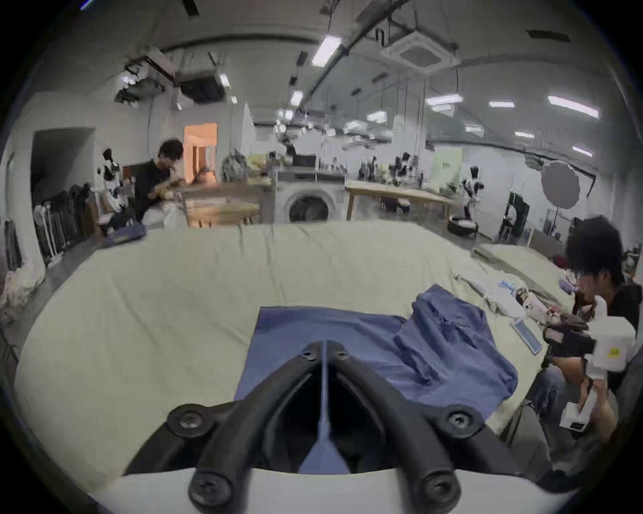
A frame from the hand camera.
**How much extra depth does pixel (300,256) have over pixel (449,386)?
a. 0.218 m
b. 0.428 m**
b

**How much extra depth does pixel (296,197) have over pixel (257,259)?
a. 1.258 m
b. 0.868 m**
b

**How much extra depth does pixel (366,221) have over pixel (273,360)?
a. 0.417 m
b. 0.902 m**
b

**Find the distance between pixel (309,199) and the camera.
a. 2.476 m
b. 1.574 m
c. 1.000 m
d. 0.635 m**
b

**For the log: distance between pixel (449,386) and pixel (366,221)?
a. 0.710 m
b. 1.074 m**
b

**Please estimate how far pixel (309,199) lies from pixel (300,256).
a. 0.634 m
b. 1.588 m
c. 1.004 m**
c

